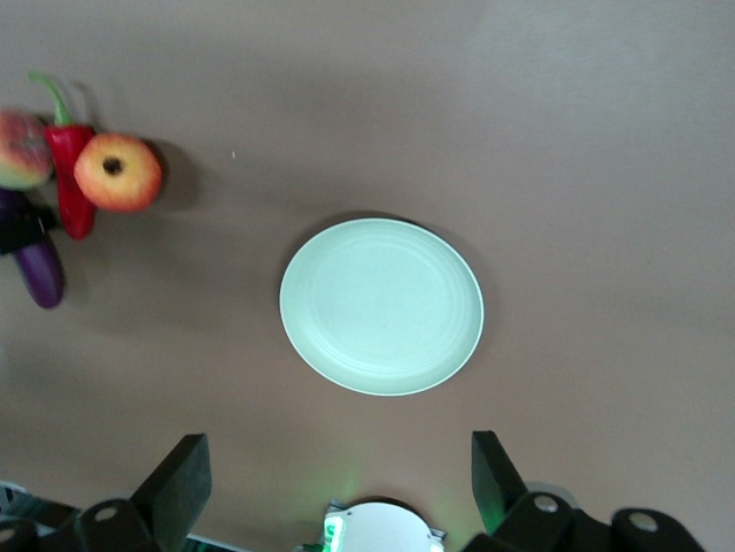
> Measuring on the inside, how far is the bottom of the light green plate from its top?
about 0.8 inches
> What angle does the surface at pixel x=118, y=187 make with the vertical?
about 65 deg
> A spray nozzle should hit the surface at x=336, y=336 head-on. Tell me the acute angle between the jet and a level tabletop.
about 83 deg
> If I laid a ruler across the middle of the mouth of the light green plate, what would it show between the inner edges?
about 8.3 inches
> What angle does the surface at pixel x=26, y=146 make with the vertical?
about 23 deg
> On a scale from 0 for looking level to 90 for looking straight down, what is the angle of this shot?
about 62 deg
